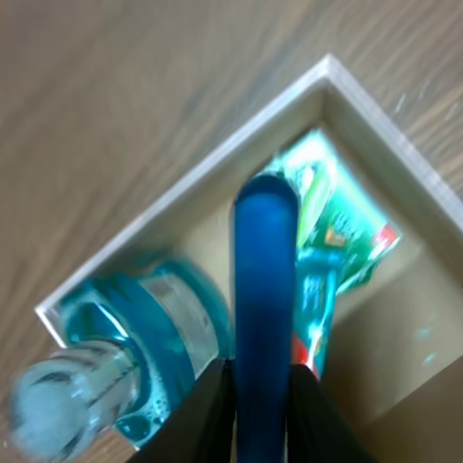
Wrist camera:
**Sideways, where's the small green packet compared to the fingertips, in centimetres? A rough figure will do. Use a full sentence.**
In the left-right direction, the small green packet is displaced from the claw by 5 centimeters right.

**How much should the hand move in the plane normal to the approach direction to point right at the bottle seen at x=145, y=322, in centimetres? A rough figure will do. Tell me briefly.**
Go 5 centimeters left and 4 centimeters down.

